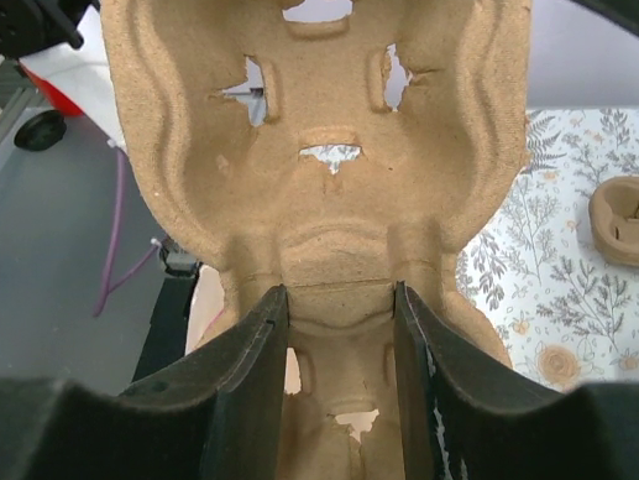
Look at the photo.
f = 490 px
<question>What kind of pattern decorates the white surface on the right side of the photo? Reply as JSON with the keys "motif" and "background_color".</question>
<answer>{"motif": "sprigs of leaves and plants", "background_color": "white"}</answer>
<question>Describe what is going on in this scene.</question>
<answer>A gripper with two dark fingers is pinching a tan molded-pulp carrier that has several openings in it. Behind it is a surface with a printed plant design, where another tan object sits at the right edge. On the left, a purple cord hangs in front of a grey area.</answer>
<question>How far from the camera would you say the tan pulp cup carrier at pixel column 324, row 118 is? Roughly is fine.</question>
<answer>16 centimeters, roughly.</answer>
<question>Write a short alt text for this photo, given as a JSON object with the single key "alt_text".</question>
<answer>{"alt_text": "Two dark gripper fingers holding a tan molded-pulp tray with cut-through holes above a table."}</answer>
